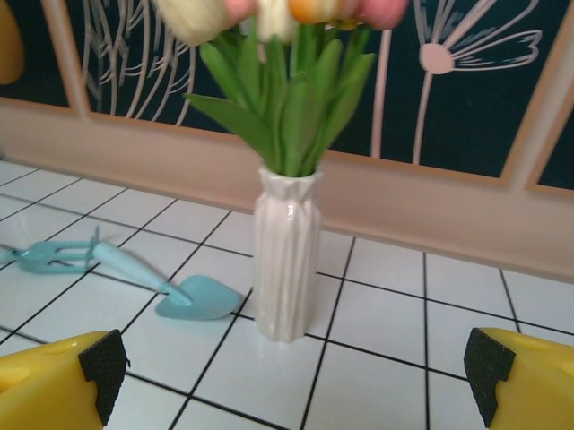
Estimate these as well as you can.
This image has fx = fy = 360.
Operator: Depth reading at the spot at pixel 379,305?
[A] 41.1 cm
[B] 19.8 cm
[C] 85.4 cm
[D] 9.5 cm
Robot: [A] 41.1 cm
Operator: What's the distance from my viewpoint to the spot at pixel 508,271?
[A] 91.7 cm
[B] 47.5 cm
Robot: [B] 47.5 cm
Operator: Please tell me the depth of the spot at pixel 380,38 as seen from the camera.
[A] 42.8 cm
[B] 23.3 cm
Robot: [A] 42.8 cm
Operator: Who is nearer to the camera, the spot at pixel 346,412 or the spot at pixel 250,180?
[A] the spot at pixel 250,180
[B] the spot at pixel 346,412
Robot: [B] the spot at pixel 346,412
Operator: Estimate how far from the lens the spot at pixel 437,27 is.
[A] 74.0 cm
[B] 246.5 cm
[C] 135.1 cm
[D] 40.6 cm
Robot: [D] 40.6 cm
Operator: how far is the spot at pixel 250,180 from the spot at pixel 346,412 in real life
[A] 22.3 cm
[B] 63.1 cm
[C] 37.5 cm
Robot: [C] 37.5 cm
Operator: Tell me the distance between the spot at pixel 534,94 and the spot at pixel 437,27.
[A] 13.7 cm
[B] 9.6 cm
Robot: [A] 13.7 cm
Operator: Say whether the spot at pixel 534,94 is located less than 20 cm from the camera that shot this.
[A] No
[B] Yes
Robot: [A] No
